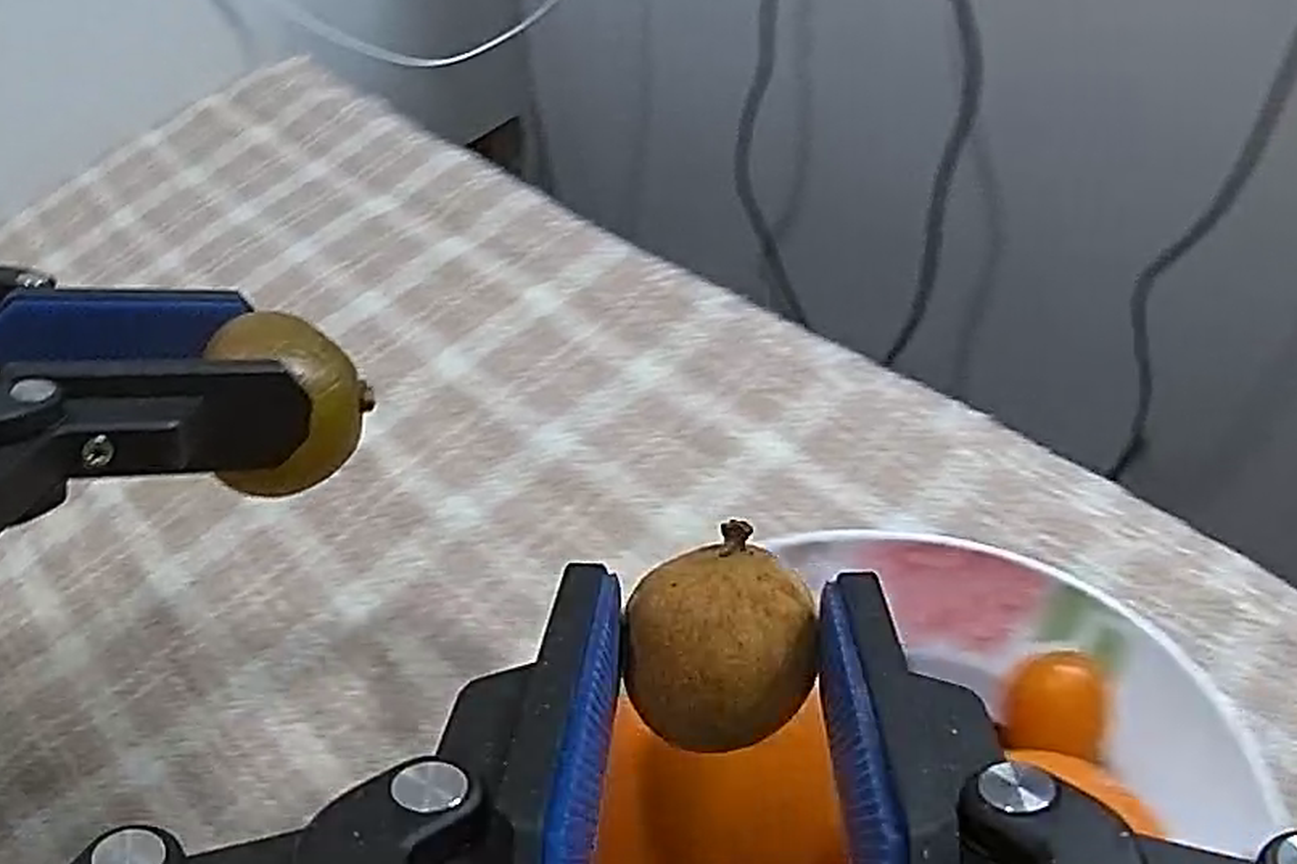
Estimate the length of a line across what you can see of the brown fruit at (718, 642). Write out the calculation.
Actual span ≈ 2.6 cm
Edges: (667, 561), (774, 731)
Span in the image = √((774 - 667)² + (731 - 561)²) = 201 px
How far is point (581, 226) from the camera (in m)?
0.364
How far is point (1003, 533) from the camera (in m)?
0.265
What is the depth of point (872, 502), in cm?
27.5
